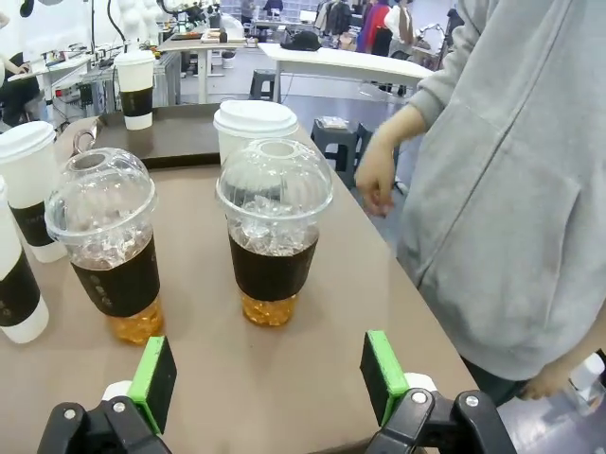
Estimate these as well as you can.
If I drew a straight line from pixel (72, 202) to pixel (559, 186), how long would it be?
(A) 40.9 cm
(B) 104.8 cm
(C) 65.5 cm
(D) 167.6 cm
A
Using depth, how far is pixel (386, 107) from pixel (196, 36)?
(A) 292.3 cm
(B) 887.3 cm
(C) 423.2 cm
(D) 612.8 cm
A
Is it pixel (453, 414) or pixel (325, 102) that's farther from the camera?
(A) pixel (453, 414)
(B) pixel (325, 102)
B
what's the gap in depth from pixel (559, 186) to pixel (386, 107)
(A) 674.5 cm
(B) 1113.7 cm
(C) 408.5 cm
C
distance camera pixel (72, 202)
(A) 11.3 cm
(B) 19.5 cm
(C) 33.7 cm
B
Is it the case that pixel (196, 36) is closer to the camera than pixel (543, 224)?
(A) No
(B) Yes
A
Pixel (543, 224) to pixel (325, 102), how far?
(A) 193.4 cm
(B) 889.0 cm
(C) 414.7 cm
C
